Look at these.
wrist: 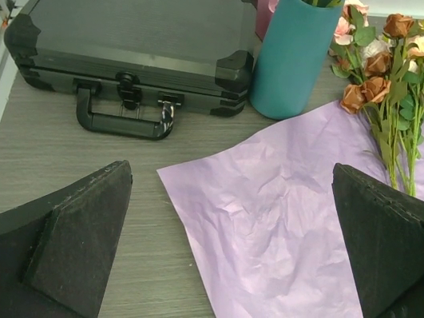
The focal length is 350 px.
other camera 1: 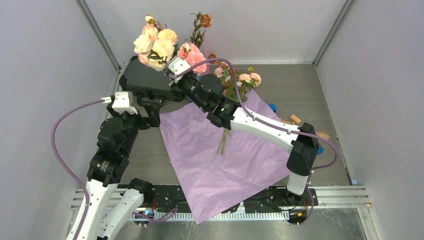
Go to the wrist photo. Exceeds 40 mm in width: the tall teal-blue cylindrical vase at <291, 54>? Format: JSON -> {"value": true}
